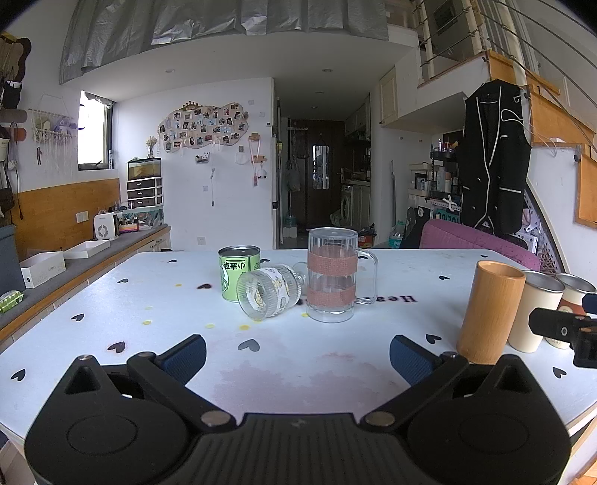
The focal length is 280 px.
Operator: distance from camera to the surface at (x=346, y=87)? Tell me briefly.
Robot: Its depth is about 2.43m.
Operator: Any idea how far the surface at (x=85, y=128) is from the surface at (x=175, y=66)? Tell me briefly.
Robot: About 1.07m, straight-line.
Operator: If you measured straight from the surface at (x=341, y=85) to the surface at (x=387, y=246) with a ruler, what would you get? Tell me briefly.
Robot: Straight line: 1.74m.
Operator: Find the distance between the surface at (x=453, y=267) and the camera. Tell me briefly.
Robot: That's 0.65m.
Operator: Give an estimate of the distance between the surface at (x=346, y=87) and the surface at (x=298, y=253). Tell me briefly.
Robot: ~2.57m
